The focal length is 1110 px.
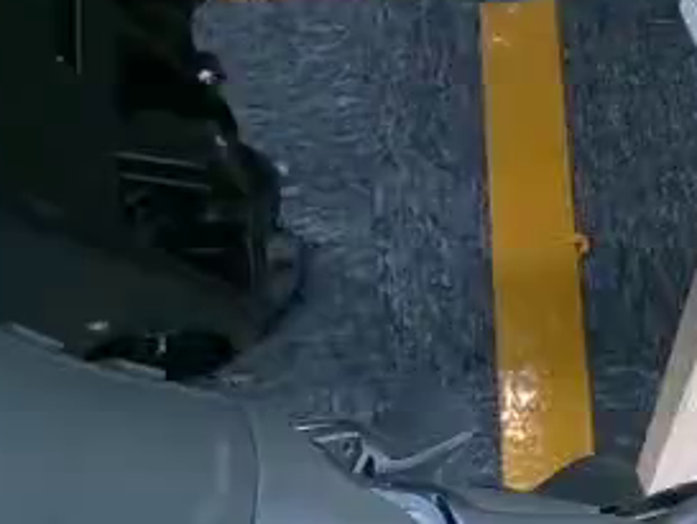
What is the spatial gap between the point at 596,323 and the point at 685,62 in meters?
0.24

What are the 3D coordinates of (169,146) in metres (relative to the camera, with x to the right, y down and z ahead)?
(-0.052, -0.035, 0.351)

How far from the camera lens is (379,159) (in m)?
0.84

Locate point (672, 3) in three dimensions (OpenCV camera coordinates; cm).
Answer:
(26.5, -21.3, 87.0)

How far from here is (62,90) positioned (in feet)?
1.06

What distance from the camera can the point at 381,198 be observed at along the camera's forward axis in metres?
0.82

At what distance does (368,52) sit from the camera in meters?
0.88

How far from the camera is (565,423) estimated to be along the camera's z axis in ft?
2.42

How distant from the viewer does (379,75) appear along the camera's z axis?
868mm

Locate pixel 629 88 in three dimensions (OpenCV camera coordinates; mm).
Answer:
(219, -136, 839)

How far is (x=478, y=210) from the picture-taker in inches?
31.87

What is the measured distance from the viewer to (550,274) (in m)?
0.78

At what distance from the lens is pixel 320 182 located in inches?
32.82
